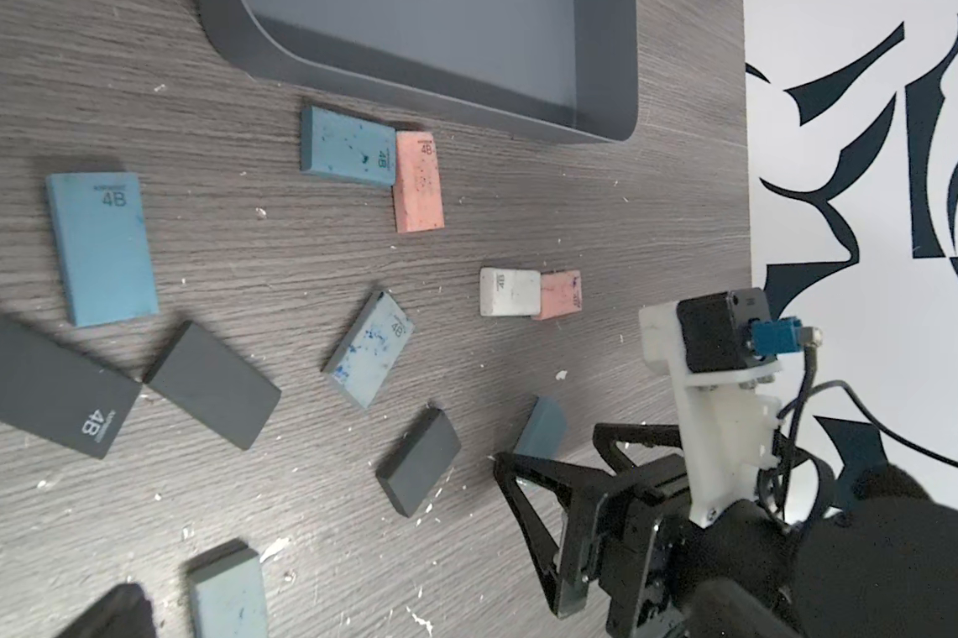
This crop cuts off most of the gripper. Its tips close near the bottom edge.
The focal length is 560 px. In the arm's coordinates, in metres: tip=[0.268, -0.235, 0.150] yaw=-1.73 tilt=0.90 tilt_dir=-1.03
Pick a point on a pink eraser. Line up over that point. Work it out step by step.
Pink eraser: pixel (416, 180)
Spot straight below the gripper: (140, 477)
Gap right in the picture ≈ 0.118 m
Gap up in the picture ≈ 0.113 m
Picture right, in the arm's axes = (cos(yaw), sin(yaw)) = (cos(-1.73), sin(-1.73)) = (-0.159, -0.987)
Picture up, in the arm's axes = (-sin(yaw), cos(yaw)) = (0.987, -0.159)
Move = gap right × picture right + gap up × picture up = 0.118 × (-0.159, -0.987) + 0.113 × (0.987, -0.159) = (0.093, -0.134) m
Target = tip + move = (0.268, -0.235) + (0.093, -0.134) = (0.361, -0.369) m
Distance to move = √(0.093² + (-0.134)²) = 0.163 m
Already lined up (within 0.02 m)? 0.163 ≥ 0.02, so no
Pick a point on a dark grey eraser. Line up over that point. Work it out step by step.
Dark grey eraser: pixel (43, 387)
Spot straight below the gripper: (140, 477)
Gap right in the picture ≈ -0.031 m
Gap up in the picture ≈ 0.030 m
Picture right, in the arm's axes = (cos(yaw), sin(yaw)) = (cos(-1.73), sin(-1.73)) = (-0.159, -0.987)
Picture up, in the arm's axes = (-sin(yaw), cos(yaw)) = (0.987, -0.159)
Move = gap right × picture right + gap up × picture up = -0.031 × (-0.159, -0.987) + 0.030 × (0.987, -0.159) = (0.035, 0.026) m
Target = tip + move = (0.268, -0.235) + (0.035, 0.026) = (0.303, -0.209) m
Distance to move = √(0.035² + 0.026²) = 0.044 m
Already lined up (within 0.02 m)? 0.044 ≥ 0.02, so no
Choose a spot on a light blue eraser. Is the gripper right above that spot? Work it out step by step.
Light blue eraser: pixel (102, 248)
Spot straight below the gripper: (140, 477)
Gap right in the picture ≈ -0.017 m
Gap up in the picture ≈ 0.070 m
Picture right, in the arm's axes = (cos(yaw), sin(yaw)) = (cos(-1.73), sin(-1.73)) = (-0.159, -0.987)
Picture up, in the arm's axes = (-sin(yaw), cos(yaw)) = (0.987, -0.159)
Move = gap right × picture right + gap up × picture up = -0.017 × (-0.159, -0.987) + 0.070 × (0.987, -0.159) = (0.072, 0.006) m
Target = tip + move = (0.268, -0.235) + (0.072, 0.006) = (0.340, -0.229) m
Distance to move = √(0.072² + 0.006²) = 0.072 m
Lined up (within 0.02 m)? 0.072 ≥ 0.02, so no
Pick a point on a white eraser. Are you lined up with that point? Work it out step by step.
White eraser: pixel (508, 291)
Spot straight below the gripper: (140, 477)
Gap right in the picture ≈ 0.190 m
Gap up in the picture ≈ 0.067 m
Picture right, in the arm's axes = (cos(yaw), sin(yaw)) = (cos(-1.73), sin(-1.73)) = (-0.159, -0.987)
Picture up, in the arm's axes = (-sin(yaw), cos(yaw)) = (0.987, -0.159)
Move = gap right × picture right + gap up × picture up = 0.190 × (-0.159, -0.987) + 0.067 × (0.987, -0.159) = (0.036, -0.198) m
Target = tip + move = (0.268, -0.235) + (0.036, -0.198) = (0.304, -0.433) m
Distance to move = √(0.036² + (-0.198)²) = 0.201 m
Lined up (within 0.02 m)? 0.201 ≥ 0.02, so no
